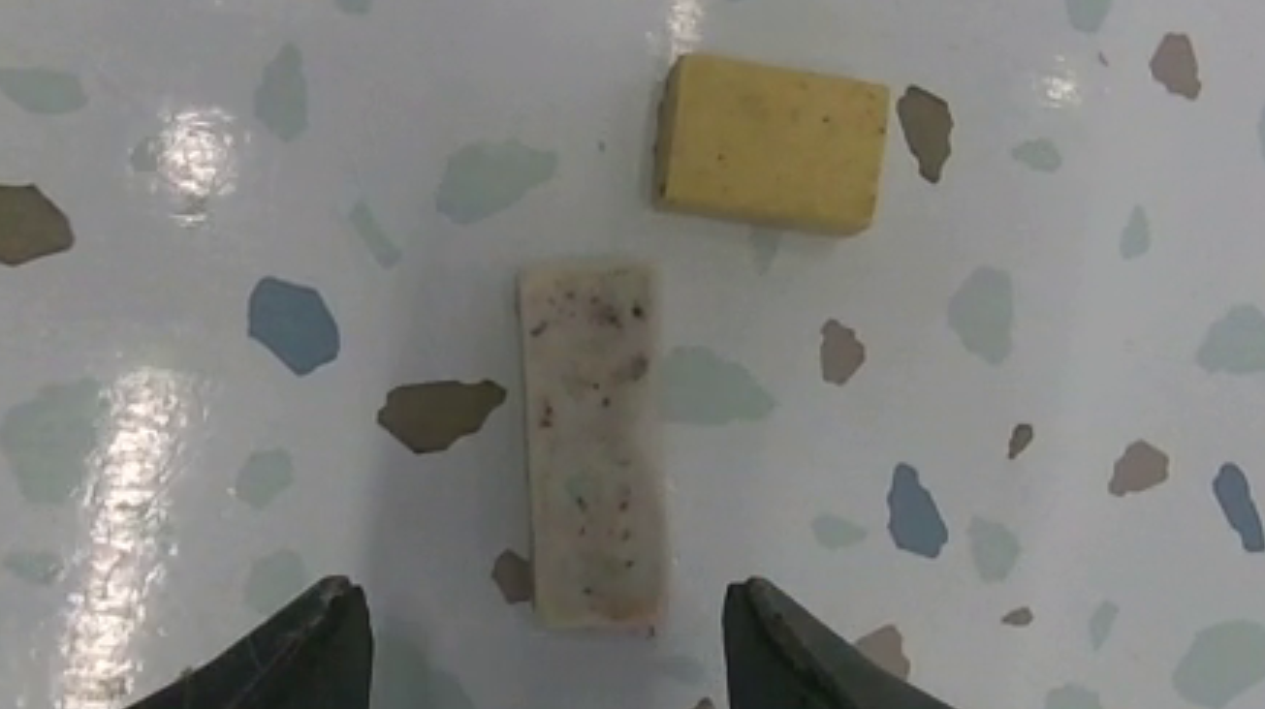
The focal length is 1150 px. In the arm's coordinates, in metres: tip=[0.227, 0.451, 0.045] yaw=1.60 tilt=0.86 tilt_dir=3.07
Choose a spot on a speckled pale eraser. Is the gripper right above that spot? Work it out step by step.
Speckled pale eraser: at (588, 446)
Where the gripper would land: (525, 584)
Error right in the image ≈ 0.010 m
Error up in the image ≈ 0.021 m
Image right, in the arm's axes = (cos(yaw), sin(yaw)) = (cos(1.60), sin(1.60)) = (-0.029, 1.000)
Image up, in the arm's axes = (-sin(yaw), cos(yaw)) = (-1.000, -0.029)
Move = error right × image right + error up × image up = 0.010 × (-0.029, 1.000) + 0.021 × (-1.000, -0.029) = (-0.021, 0.009) m
New position = tip + move = (0.227, 0.451) + (-0.021, 0.009) = (0.206, 0.460) m
Length of the move = √((-0.021)² + 0.009²) = 0.023 m
Lined up (within 0.02 m)? 0.023 ≥ 0.02, so no
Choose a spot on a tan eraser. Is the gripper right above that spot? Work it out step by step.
Tan eraser: at (772, 140)
Where the gripper would land: (525, 584)
Error right in the image ≈ 0.036 m
Error up in the image ≈ 0.066 m
Image right, in the arm's axes = (cos(yaw), sin(yaw)) = (cos(1.60), sin(1.60)) = (-0.029, 1.000)
Image up, in the arm's axes = (-sin(yaw), cos(yaw)) = (-1.000, -0.029)
Move = error right × image right + error up × image up = 0.036 × (-0.029, 1.000) + 0.066 × (-1.000, -0.029) = (-0.067, 0.034) m
New position = tip + move = (0.227, 0.451) + (-0.067, 0.034) = (0.160, 0.485) m
Length of the move = √((-0.067)² + 0.034²) = 0.075 m
Lined up (within 0.02 m)? 0.075 ≥ 0.02, so no
